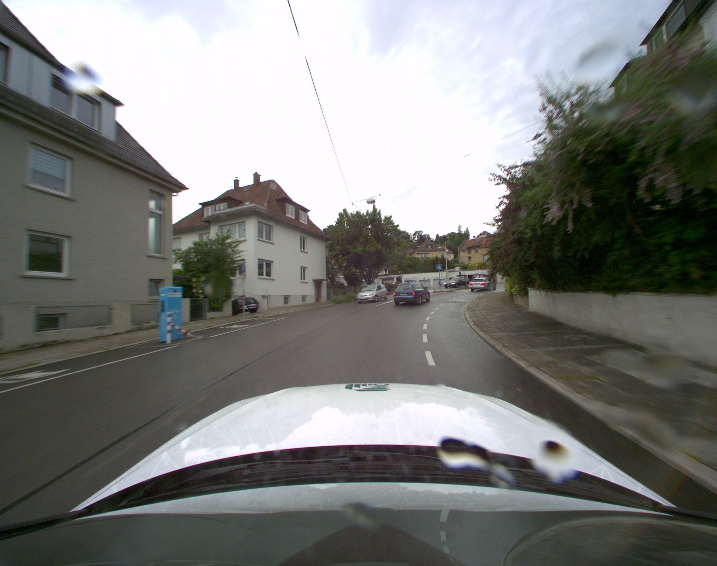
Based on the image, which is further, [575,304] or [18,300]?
[18,300]

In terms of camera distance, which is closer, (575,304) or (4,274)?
(575,304)

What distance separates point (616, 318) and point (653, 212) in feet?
7.82

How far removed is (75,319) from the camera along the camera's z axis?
33.0 ft

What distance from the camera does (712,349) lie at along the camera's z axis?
158 inches

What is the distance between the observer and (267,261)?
22017 millimetres

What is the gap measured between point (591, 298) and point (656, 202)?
2845mm

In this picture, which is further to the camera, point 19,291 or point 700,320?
point 19,291

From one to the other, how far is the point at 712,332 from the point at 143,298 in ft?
58.3

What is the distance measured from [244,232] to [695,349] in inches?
922

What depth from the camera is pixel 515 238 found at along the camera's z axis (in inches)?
275

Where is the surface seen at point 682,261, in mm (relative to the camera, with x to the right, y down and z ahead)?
(5011, -305, 4215)

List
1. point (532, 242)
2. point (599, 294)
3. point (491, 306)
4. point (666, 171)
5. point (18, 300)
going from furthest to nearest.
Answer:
point (491, 306)
point (18, 300)
point (532, 242)
point (599, 294)
point (666, 171)

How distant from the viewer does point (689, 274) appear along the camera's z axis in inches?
162

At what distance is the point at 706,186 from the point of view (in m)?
3.54

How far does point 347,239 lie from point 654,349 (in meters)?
28.6

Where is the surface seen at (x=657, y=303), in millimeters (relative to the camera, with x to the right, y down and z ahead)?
(5288, 385, 4822)

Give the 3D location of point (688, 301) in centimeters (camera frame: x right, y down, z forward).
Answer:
(522, 33, 430)

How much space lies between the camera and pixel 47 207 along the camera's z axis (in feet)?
31.2

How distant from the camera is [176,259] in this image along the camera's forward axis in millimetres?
16530

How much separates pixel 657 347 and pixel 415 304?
507 inches

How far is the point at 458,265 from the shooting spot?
235 feet

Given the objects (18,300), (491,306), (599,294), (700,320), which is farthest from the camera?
(491,306)
